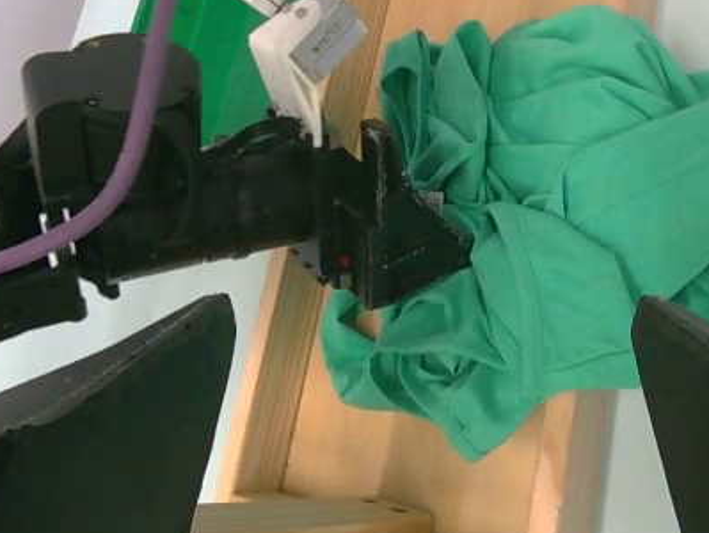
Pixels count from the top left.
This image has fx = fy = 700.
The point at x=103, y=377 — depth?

10.2 cm

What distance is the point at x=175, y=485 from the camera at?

12.3 cm

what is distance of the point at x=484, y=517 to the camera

41.3 cm

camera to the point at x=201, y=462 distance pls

13.6 cm

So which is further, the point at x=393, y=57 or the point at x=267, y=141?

the point at x=393, y=57

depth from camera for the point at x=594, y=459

37.1 cm

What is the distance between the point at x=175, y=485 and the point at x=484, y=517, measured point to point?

32.8 cm

